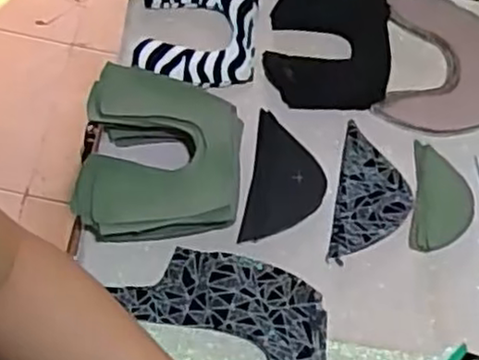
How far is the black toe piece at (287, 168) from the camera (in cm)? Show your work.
Opposite edges: (263, 109), (240, 242)
Real size ~ 13.1 cm
Size in the image = sqrt((263 - 240)**2 + (242 - 109)**2) = 135 px
Focal length ~ 700 px
Distance = focal length * real size / size in the image = 700 * 13.1 / 135 = 67.9 cm
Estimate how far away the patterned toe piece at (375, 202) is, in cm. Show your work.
Opposite edges: (352, 120), (330, 260)
Real size ~ 13.7 cm
Size in the image = sqrt((352 - 330)**2 + (260 - 120)**2) = 142 px
Distance = focal length * real size / size in the image = 700 * 13.7 / 142 = 67.5 cm
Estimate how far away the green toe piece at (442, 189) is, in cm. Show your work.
Opposite edges: (431, 145), (425, 252)
Real size ~ 10.4 cm
Size in the image = sqrt((431 - 425)**2 + (252 - 145)**2) = 107 px
Distance = focal length * real size / size in the image = 700 * 10.4 / 107 = 68.0 cm
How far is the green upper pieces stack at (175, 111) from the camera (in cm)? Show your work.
Opposite edges: (133, 67), (133, 241)
Real size ~ 16.4 cm
Size in the image = 241 - 67 = 174 px
Distance = focal length * real size / size in the image = 700 * 16.4 / 174 = 66.0 cm
